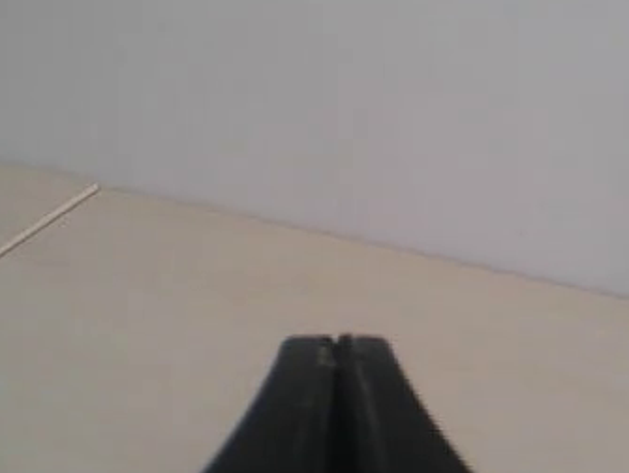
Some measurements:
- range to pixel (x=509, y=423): 525 mm
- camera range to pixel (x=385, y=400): 98 mm
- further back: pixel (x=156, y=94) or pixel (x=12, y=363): Pixel (x=156, y=94)
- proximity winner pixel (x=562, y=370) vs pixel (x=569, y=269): Pixel (x=562, y=370)
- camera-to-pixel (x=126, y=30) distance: 695 mm
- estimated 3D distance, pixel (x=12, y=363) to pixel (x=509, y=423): 280 mm
